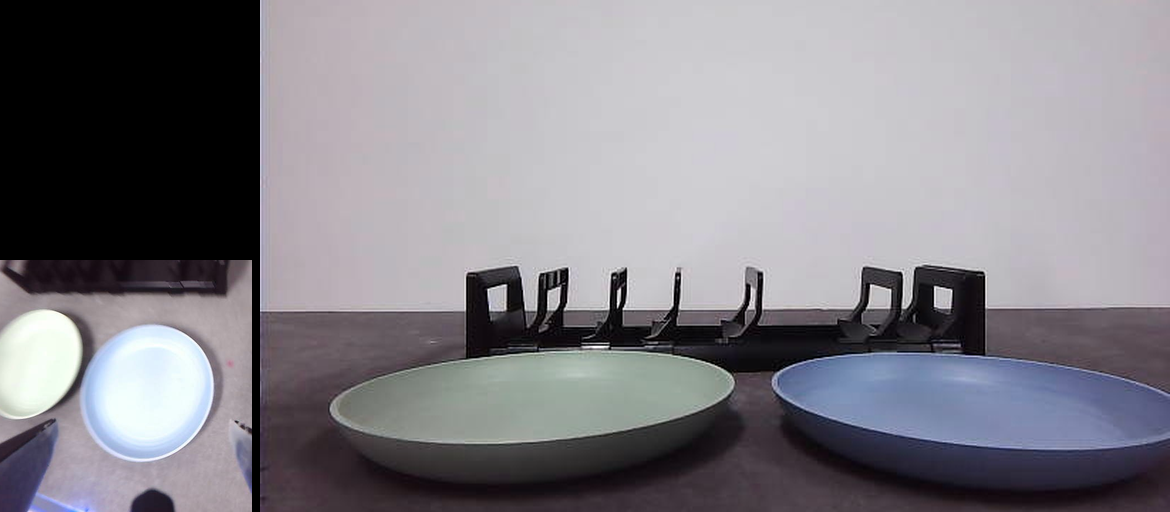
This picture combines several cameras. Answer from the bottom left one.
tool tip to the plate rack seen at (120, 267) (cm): 39
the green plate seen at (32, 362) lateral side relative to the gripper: left
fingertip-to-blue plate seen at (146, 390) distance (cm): 25
